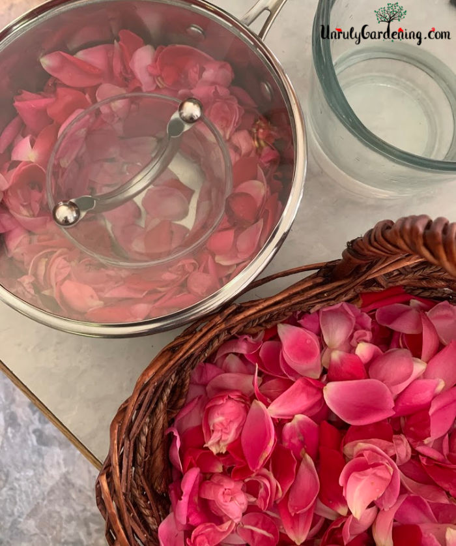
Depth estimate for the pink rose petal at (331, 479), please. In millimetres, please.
about 549 millimetres
